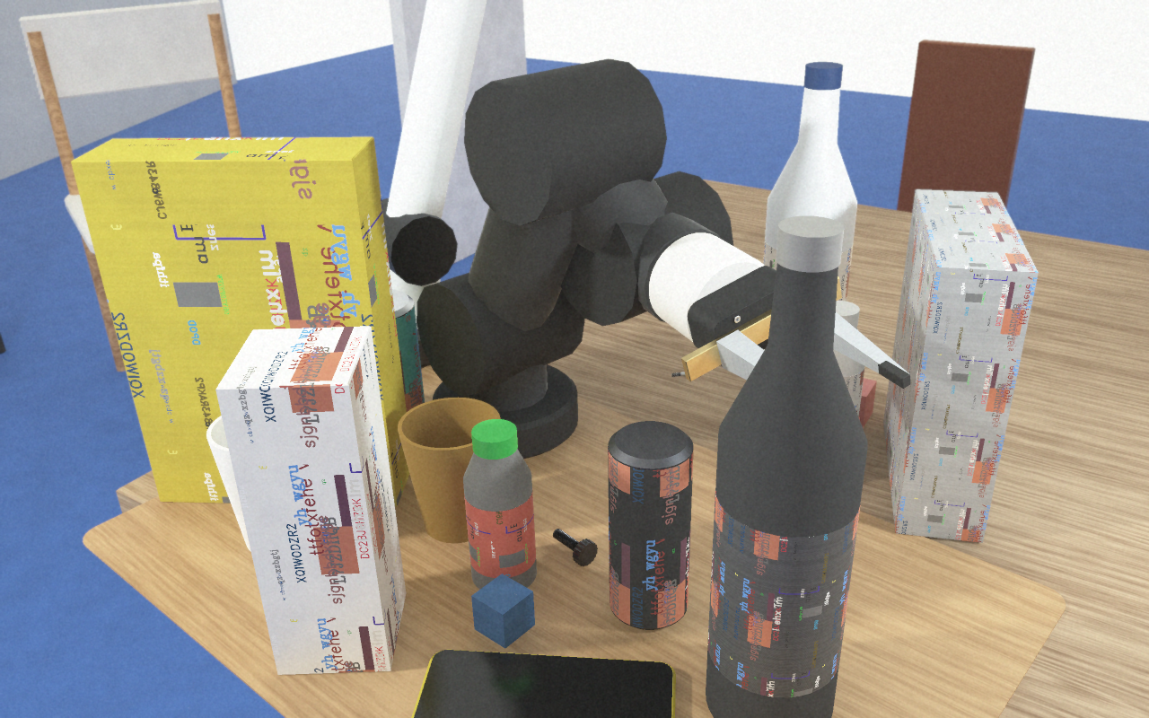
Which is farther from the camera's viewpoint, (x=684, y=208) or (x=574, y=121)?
(x=684, y=208)

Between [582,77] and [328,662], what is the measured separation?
418mm

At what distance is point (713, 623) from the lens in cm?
56.2

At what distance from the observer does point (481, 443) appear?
2.110ft

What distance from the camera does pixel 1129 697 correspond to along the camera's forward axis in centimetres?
59.5

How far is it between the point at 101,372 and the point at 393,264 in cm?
185.8

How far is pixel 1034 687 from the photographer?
60.4 cm

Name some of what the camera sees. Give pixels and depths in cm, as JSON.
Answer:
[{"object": "bottle", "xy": [499, 506], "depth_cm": 65.4}, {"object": "cup", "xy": [442, 464], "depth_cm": 69.7}]

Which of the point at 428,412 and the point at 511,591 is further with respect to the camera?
the point at 428,412

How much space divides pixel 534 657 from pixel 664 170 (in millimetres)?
3441

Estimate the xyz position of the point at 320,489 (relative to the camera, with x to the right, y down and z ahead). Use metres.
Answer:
(-0.144, 0.074, 0.562)

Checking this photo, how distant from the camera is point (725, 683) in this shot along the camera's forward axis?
56.4 centimetres

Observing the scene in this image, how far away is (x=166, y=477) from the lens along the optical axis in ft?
2.58

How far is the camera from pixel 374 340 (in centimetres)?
71.6

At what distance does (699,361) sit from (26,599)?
156.2 centimetres

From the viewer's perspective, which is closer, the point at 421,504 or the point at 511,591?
the point at 511,591

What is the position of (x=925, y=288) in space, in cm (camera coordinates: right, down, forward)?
(24.1, -4.8, 67.9)

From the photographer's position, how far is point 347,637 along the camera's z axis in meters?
0.61
